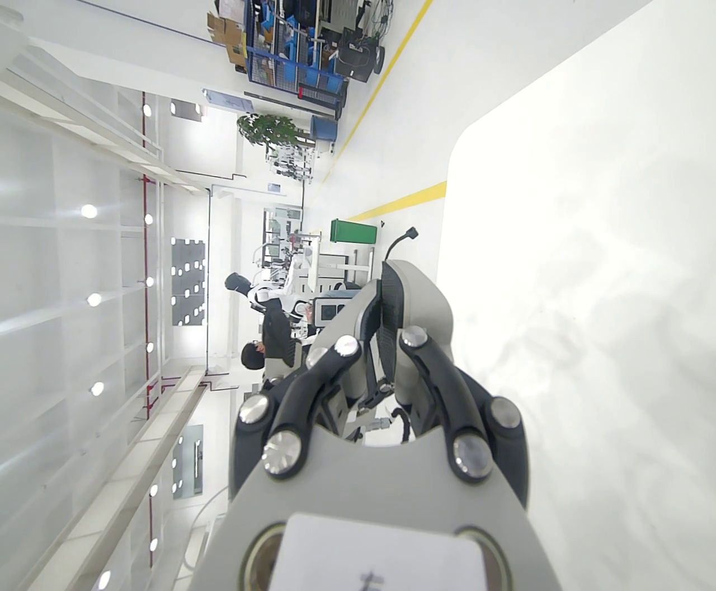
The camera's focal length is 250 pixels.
Pixel (437,308) lies at roughly 0.10 m from the camera.
The depth of pixel (308,95) exceeds that of pixel (577,69) by 4.10 m.
The extra depth of pixel (149,113) over pixel (438,52) is 3.76 m.
With pixel (89,253) set to zero depth, pixel (261,261) sits at 2.12 m.
